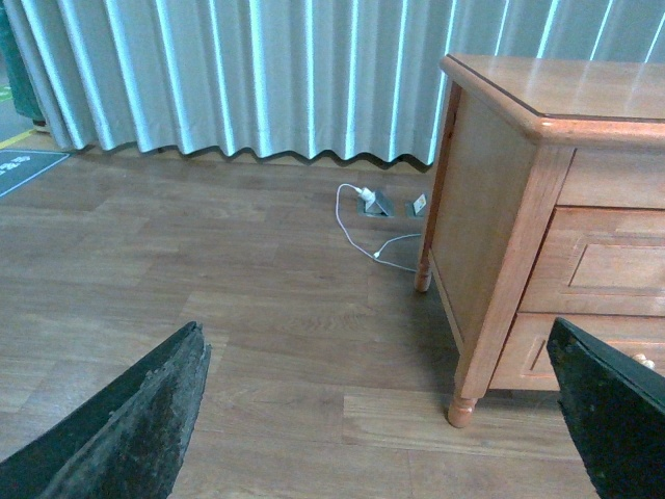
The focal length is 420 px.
Is the wooden nightstand near (546, 224) on the gripper's right or left side? right
How far ahead of the fingertips, along the approach axis, is the wooden nightstand near (546, 224), in m? about 0.329 metres
